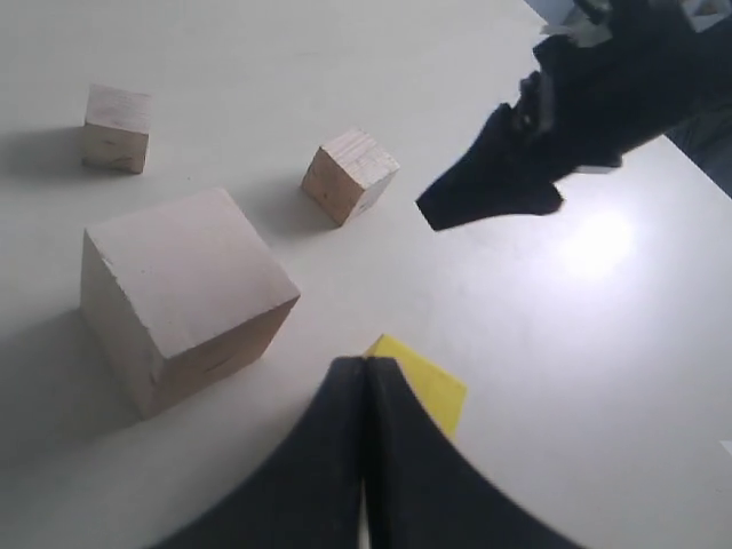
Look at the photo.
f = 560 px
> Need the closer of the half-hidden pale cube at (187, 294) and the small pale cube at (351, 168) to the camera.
the half-hidden pale cube
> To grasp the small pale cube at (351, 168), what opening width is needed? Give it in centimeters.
6.7 cm
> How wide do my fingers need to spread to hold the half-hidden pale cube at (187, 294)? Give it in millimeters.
106 mm
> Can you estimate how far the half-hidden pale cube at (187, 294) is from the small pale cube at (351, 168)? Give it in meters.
0.187 m
